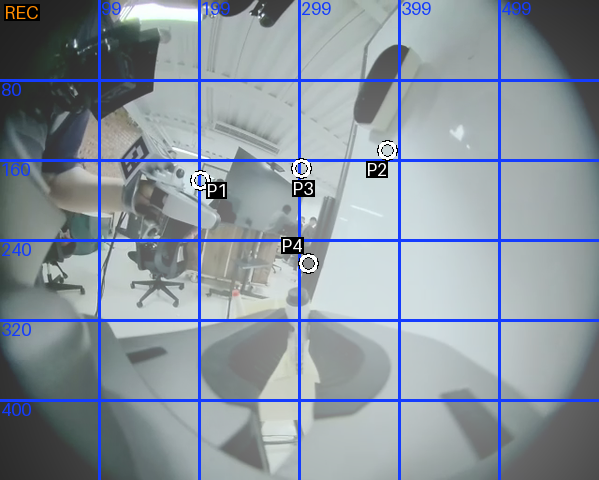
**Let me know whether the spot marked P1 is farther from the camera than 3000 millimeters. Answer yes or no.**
yes

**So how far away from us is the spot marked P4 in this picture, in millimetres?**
214

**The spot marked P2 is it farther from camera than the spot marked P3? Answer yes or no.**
no

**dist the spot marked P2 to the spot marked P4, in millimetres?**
178

